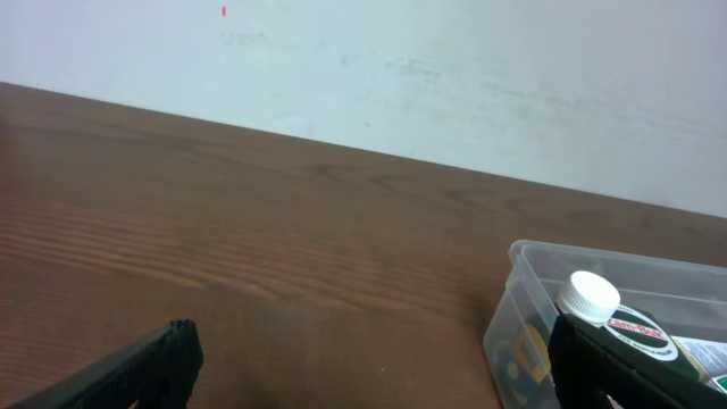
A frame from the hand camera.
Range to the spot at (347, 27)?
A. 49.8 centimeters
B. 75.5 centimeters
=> A
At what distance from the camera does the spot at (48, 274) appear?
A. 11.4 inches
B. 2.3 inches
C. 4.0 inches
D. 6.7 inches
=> A
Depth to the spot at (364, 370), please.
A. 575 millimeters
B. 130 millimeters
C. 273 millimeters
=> C
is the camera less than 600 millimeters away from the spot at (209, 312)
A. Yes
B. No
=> A
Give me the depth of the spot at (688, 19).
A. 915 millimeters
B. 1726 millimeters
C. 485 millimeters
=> C
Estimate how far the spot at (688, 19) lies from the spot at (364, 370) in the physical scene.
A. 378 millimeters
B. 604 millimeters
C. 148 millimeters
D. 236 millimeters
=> B
